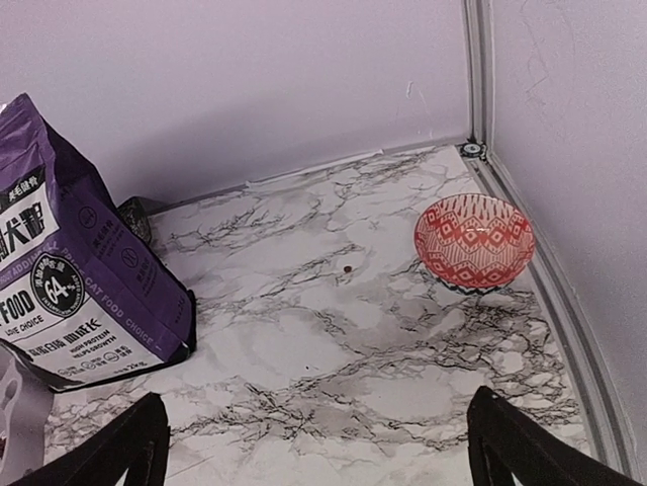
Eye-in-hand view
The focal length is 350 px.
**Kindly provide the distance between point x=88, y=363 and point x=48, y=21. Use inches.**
20.4

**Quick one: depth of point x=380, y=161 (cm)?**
51.4

